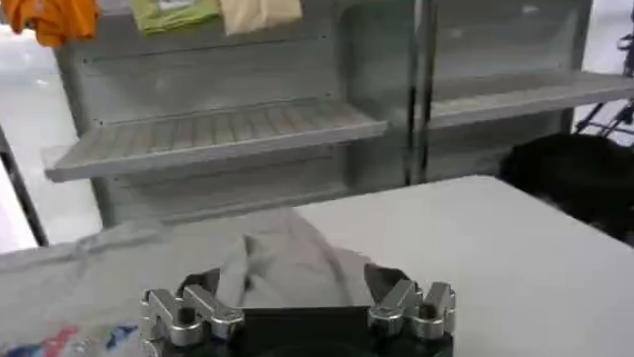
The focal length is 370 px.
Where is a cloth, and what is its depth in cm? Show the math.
Position in the image: (56, 10)
Edges: (7, 16), (97, 16)
Size in the image = 97 - 7 = 90 px
Physical size ≈ 18.3 cm
Depth = focal length · physical size / size in the image = 370 · 18.3 / 90 = 75.2 cm
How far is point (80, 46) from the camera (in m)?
1.15
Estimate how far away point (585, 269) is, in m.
0.32
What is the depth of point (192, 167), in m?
1.34
